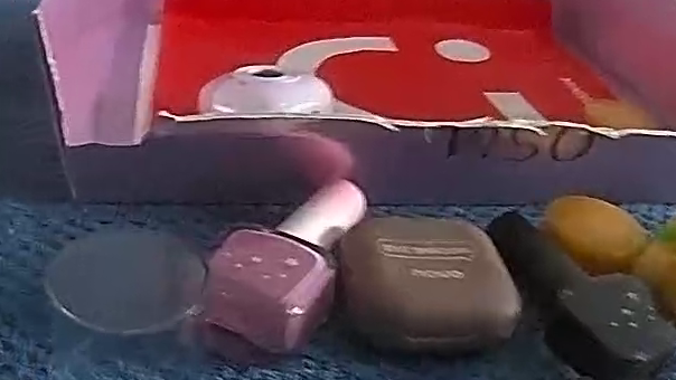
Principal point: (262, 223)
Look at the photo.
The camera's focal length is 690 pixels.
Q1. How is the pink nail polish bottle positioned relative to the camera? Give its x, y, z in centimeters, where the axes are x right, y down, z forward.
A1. (0.5, 2.4, 17.6)

